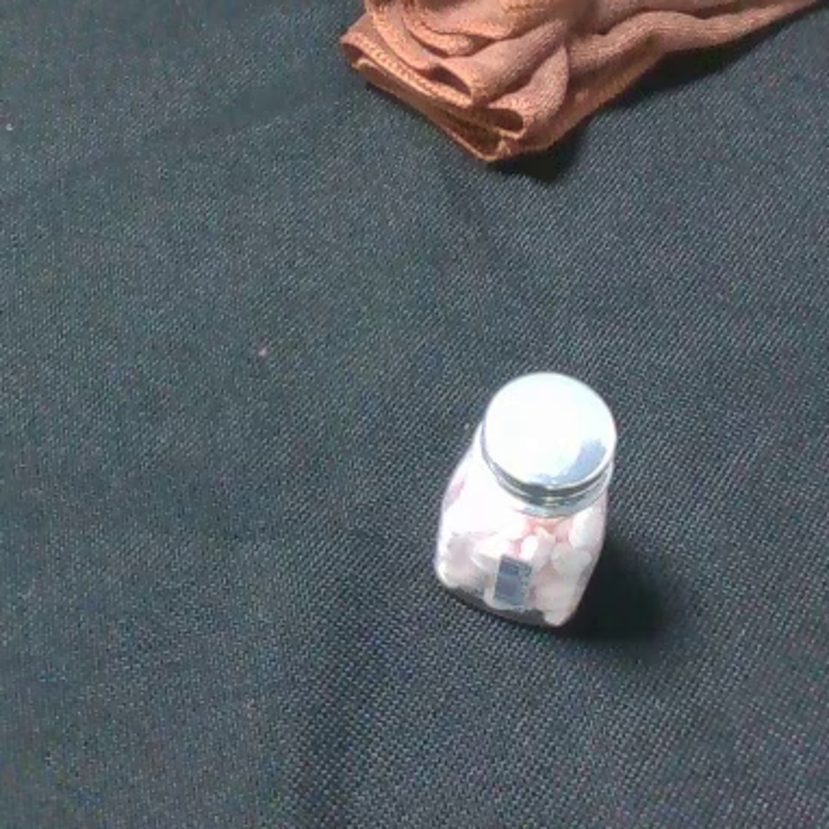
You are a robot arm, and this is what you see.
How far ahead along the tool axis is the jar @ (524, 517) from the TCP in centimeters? 16.7
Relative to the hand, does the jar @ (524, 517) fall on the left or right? right
